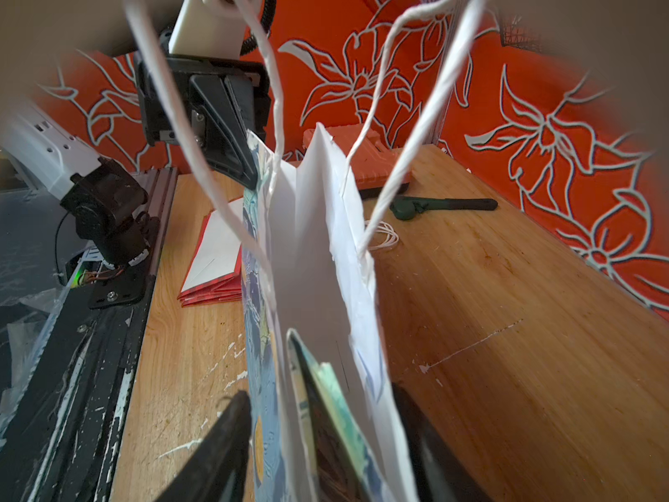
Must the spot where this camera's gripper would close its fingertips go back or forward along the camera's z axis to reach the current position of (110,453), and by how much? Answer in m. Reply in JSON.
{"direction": "forward", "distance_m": 0.181}

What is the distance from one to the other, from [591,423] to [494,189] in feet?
1.645

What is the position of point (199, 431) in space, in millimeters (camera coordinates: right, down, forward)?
(-144, 179, 295)

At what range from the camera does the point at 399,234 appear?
0.540 metres

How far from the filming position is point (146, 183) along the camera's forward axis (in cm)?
63.6

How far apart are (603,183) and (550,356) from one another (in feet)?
1.035

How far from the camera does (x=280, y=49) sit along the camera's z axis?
0.621 m

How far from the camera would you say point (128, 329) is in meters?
0.375

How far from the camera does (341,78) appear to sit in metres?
0.701

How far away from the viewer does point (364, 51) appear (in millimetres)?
681

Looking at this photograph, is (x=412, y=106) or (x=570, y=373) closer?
(x=570, y=373)

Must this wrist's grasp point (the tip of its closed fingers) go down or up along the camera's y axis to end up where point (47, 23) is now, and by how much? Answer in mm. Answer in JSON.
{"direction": "up", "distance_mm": 137}

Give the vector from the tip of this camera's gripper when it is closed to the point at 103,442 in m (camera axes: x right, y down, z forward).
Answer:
(-0.237, 0.138, 0.187)

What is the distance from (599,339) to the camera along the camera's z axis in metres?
0.403

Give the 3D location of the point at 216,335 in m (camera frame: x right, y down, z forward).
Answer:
(-0.160, 0.106, 0.374)

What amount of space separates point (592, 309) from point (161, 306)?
0.638 metres

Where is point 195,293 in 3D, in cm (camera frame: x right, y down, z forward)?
(-20.7, 5.8, 40.5)

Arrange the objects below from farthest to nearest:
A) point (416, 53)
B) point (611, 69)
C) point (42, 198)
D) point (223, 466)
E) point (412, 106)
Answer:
1. point (412, 106)
2. point (416, 53)
3. point (42, 198)
4. point (611, 69)
5. point (223, 466)

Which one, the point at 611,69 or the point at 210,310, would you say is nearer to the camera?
the point at 210,310

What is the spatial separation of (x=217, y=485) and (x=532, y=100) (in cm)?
75.4

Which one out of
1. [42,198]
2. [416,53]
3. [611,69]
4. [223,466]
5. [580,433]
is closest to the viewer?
[223,466]

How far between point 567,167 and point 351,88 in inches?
19.63

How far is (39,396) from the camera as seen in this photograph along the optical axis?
1.009 feet

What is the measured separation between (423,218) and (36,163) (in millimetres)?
613

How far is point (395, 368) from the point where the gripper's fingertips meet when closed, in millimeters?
286

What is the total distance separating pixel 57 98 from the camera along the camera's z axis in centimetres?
54.3

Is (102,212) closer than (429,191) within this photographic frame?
Yes
